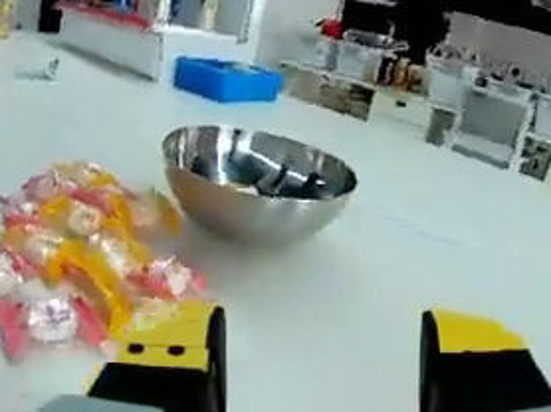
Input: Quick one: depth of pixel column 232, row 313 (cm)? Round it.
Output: roughly 33 cm
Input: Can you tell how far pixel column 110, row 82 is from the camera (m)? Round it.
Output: roughly 0.99 m
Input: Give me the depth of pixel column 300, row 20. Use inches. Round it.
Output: roughly 124 in
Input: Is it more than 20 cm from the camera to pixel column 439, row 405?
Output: no
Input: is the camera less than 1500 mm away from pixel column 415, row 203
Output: yes
